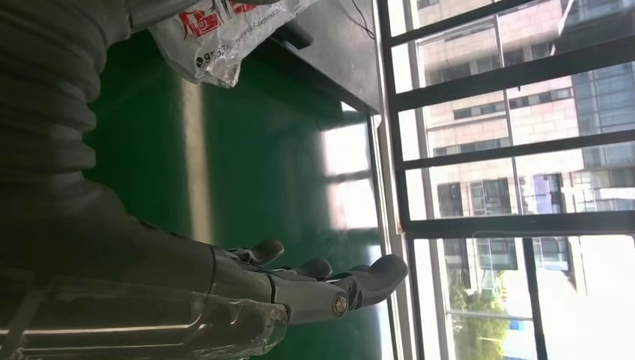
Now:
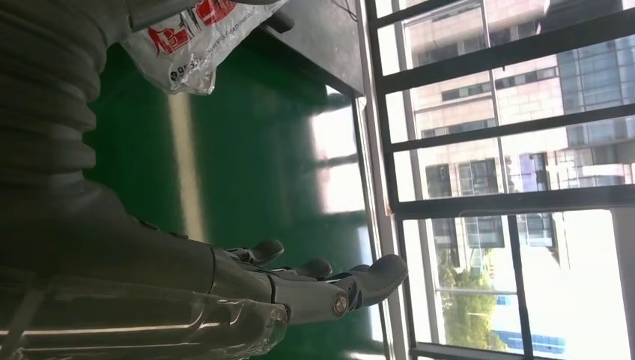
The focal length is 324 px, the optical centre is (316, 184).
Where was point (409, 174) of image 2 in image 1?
[421, 192]
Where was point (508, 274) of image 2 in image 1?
[523, 298]
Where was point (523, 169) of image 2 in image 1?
[537, 190]
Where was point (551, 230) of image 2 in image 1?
[567, 253]
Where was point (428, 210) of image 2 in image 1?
[440, 230]
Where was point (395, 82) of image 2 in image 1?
[408, 99]
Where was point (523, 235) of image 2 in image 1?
[537, 257]
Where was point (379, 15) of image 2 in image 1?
[393, 34]
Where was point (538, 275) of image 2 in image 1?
[554, 300]
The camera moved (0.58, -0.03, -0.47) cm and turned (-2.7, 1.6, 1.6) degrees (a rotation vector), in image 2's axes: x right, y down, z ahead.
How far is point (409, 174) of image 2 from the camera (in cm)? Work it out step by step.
In image 1: (421, 192)
Lens distortion: small
Without the rotation = (421, 192) rotated by (2.7, -1.6, -1.6) degrees = (411, 174)
Parallax in x = 411 - 409 = 2 px, too small to triangulate
Depth ≈ 306.7 cm
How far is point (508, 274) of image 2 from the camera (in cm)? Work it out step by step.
In image 1: (523, 298)
Lens distortion: small
Without the rotation = (523, 298) rotated by (2.7, -1.6, -1.6) degrees = (510, 274)
Parallax in x = 510 - 508 = 2 px, too small to triangulate
Depth ≈ 273.3 cm
